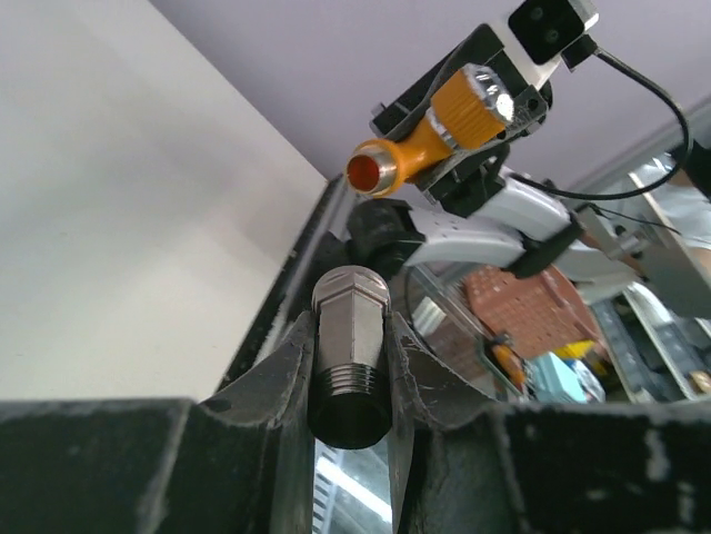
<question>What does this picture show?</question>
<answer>A dark gripper holds a threaded metal fitting near a white surface, while a robot arm holding an orange and silver part and a cluttered background are visible beyond it.</answer>
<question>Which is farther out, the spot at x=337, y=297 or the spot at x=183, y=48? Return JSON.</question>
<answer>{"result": "spot at x=183, y=48"}</answer>
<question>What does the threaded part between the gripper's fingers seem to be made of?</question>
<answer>Shiny metal</answer>
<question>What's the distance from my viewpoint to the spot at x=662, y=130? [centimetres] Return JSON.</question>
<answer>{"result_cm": 69.3}</answer>
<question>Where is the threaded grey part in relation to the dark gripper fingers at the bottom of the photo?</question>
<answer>Between the two fingers</answer>
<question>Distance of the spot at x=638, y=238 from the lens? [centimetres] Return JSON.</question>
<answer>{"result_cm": 87.7}</answer>
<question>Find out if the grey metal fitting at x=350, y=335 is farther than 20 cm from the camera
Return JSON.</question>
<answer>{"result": false}</answer>
